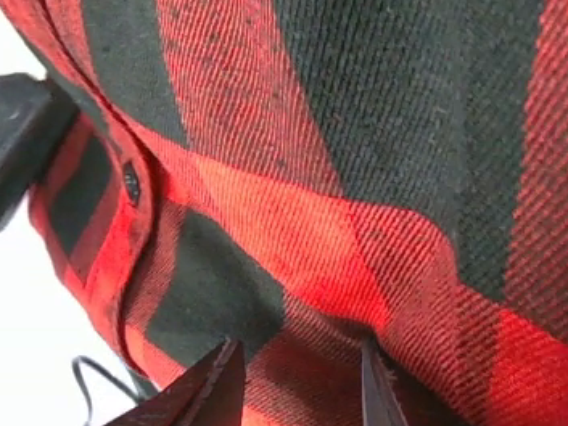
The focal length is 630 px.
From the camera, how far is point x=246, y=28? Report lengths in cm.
Roughly 10.3 centimeters.
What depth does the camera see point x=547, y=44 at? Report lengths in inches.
Maybe 2.7 inches.
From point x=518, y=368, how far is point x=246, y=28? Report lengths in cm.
They're about 6.7 centimeters apart.
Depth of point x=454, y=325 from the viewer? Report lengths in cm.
I'd say 9.5 centimeters.
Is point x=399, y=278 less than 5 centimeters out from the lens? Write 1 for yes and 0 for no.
0
